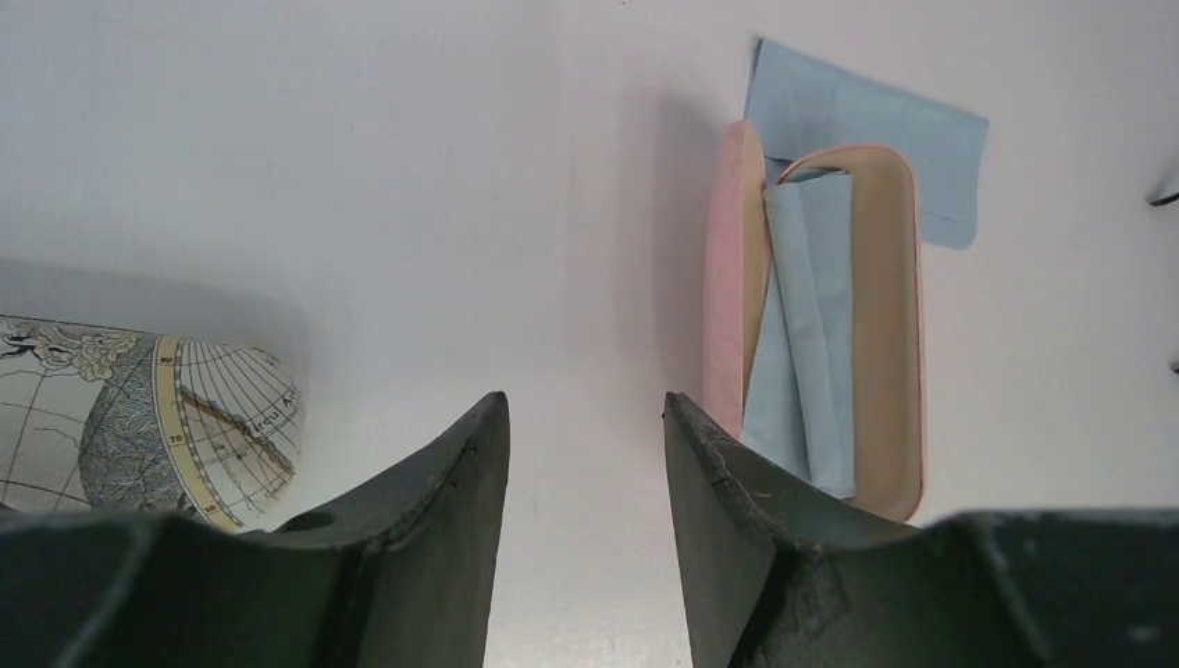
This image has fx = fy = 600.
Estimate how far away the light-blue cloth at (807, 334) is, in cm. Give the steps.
Physical span ≈ 3.7 cm
Edge pixels: (760, 335), (850, 334)
Span in pixels = √((850 − 760)² + (335 − 334)²) = 90 px
Depth = focal length × physical span ÷ span in pixels = 600 × 3.7 ÷ 90 = 24.7 cm
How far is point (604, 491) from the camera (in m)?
0.243
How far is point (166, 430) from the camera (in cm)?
17.2
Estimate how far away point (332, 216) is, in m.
0.227
